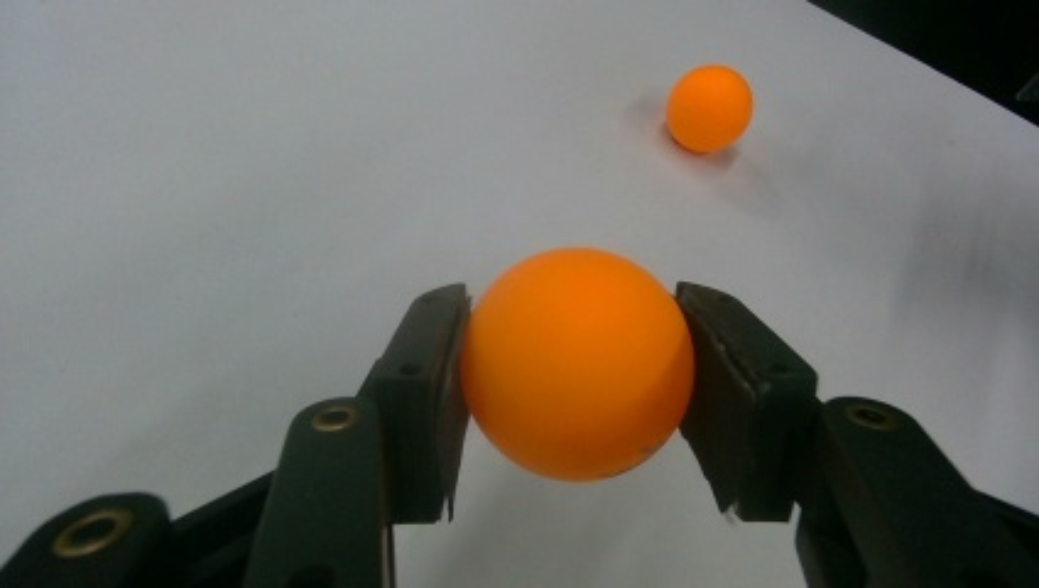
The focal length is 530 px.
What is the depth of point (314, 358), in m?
0.17
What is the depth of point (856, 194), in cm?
27.8
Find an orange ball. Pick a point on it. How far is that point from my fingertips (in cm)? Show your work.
Where the fingertips would meet: pixel (565, 329), depth ≈ 11.4 cm
Orange ball: pixel (579, 344), depth ≈ 6.9 cm
Forward = object depth − fingertip depth = 6.9 − 11.4 = -4.5 cm
Right of the fingertips ≈ -0.2 cm
Down from the fingertips ≈ -0.1 cm
Distance = √(forward² + right² + down²) = √((-4.5)² + (-0.2)² + (-0.1)²) = 4.5 cm
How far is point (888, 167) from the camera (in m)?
0.30
